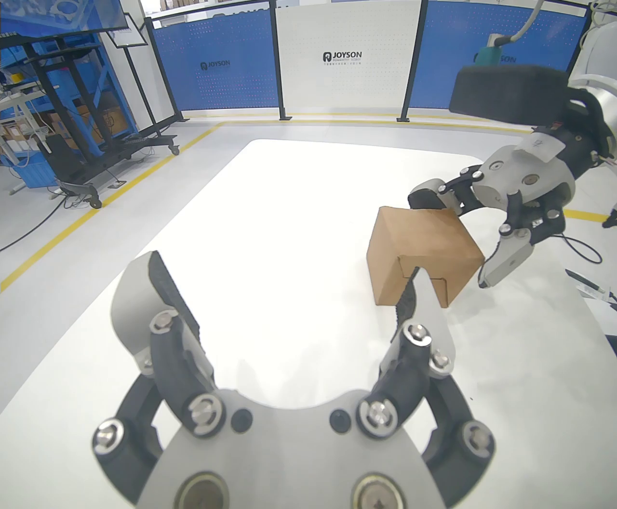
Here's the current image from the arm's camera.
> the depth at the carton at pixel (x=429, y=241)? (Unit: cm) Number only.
21
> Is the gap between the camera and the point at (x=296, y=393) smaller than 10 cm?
Nope
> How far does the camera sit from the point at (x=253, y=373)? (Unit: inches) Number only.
8
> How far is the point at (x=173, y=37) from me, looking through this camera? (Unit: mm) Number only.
2499
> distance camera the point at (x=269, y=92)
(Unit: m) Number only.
2.73
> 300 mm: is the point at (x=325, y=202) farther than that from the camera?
Yep
